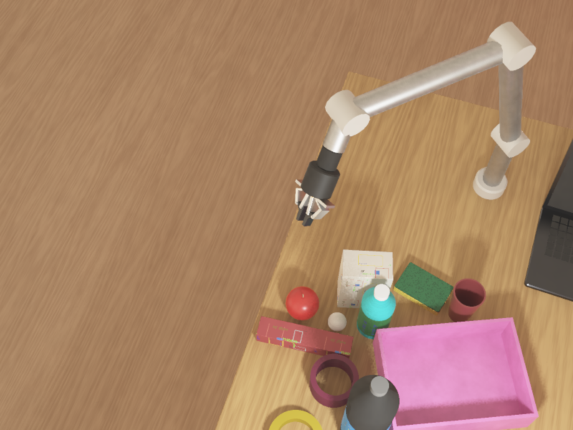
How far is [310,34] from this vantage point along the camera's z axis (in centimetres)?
321.0

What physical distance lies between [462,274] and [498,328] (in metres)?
0.159

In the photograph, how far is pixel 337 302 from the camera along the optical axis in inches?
65.96

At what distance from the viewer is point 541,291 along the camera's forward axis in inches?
67.30

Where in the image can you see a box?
(303,337)

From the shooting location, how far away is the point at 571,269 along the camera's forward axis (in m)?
1.729

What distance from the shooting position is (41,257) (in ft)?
8.760

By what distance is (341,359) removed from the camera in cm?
157.7

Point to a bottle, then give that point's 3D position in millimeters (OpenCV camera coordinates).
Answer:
(375, 310), at (178, 191, 1541)

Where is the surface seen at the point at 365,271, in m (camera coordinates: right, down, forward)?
(0.160, 0.114, 1.560)

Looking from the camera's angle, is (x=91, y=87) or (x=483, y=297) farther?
(x=91, y=87)

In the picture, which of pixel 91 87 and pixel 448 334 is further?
pixel 91 87

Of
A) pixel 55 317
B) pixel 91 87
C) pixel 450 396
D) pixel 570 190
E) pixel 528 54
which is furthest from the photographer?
pixel 91 87

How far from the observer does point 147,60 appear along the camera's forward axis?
312.4 centimetres

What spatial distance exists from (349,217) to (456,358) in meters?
0.403

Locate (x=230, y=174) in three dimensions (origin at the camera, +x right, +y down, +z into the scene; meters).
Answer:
(-0.205, -0.150, 2.854)

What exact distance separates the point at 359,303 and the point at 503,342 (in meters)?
0.317

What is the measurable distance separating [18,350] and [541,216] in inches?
66.01

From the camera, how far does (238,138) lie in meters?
2.936
